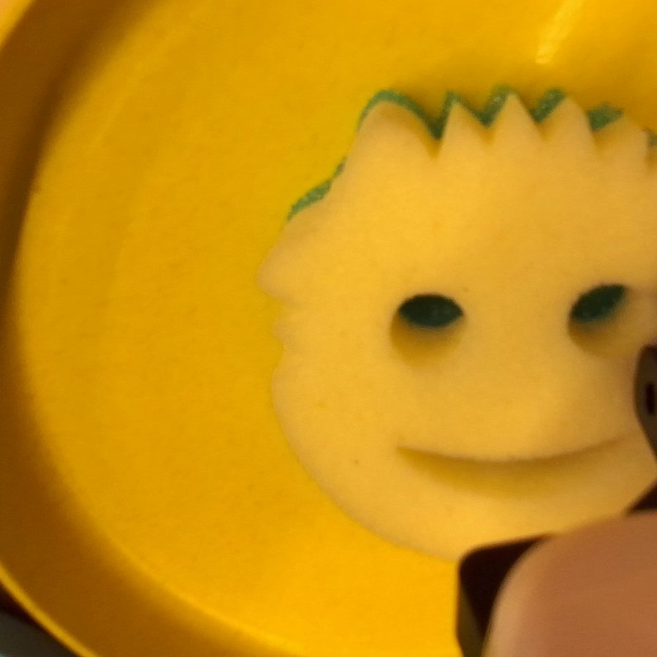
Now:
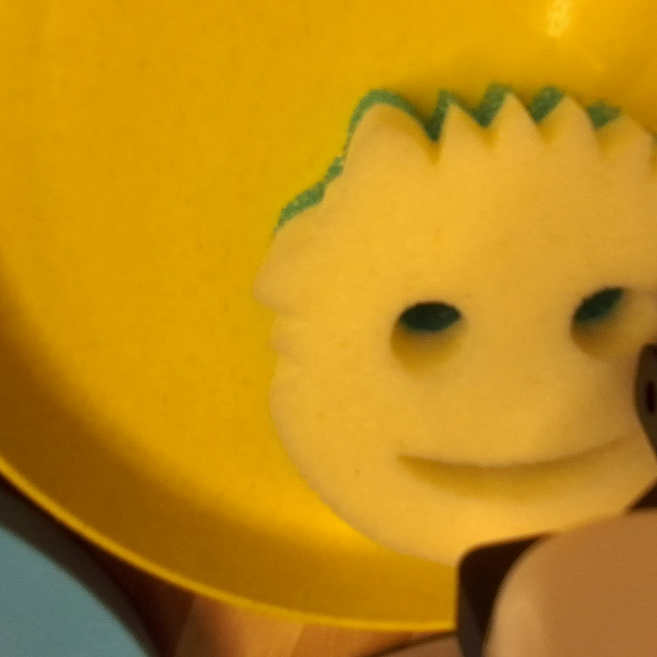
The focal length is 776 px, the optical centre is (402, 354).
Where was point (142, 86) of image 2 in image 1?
[187, 324]
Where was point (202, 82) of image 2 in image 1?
[236, 319]
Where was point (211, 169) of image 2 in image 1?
[241, 382]
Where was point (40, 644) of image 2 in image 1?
out of view
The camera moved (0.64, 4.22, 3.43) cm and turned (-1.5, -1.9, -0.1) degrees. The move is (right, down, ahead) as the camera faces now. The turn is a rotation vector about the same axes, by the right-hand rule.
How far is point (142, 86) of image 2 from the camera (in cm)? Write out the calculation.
Match in image 1: (187, 324)
Lens distortion: small
With the camera's turn undone = (187, 324) rotated by (1.5, 1.9, 0.1) degrees = (214, 304)
Parallax in y = 304 − 86 = 218 px
Pixels from centre = 304 − 354 = -50 px
Depth = (focal length × move down − pixels from centre × move ahead) / parallax = (776 × 4.22 − (-50) × 3.43) / 218 = (3274.72 − (-171.5)) / 218 = 3446.22 / 218 = 15.8 cm
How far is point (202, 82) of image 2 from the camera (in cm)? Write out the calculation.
Match in image 1: (236, 319)
Lens distortion: small
With the camera's turn undone = (236, 319) rotated by (1.5, 1.9, 0.1) degrees = (263, 299)
Parallax in y = 299 − 82 = 217 px
Pixels from centre = 299 − 354 = -55 px
Depth = (focal length × move down − pixels from centre × move ahead) / parallax = (776 × 4.22 − (-55) × 3.43) / 217 = (3274.72 − (-188.65)) / 217 = 3463.37 / 217 = 16.0 cm
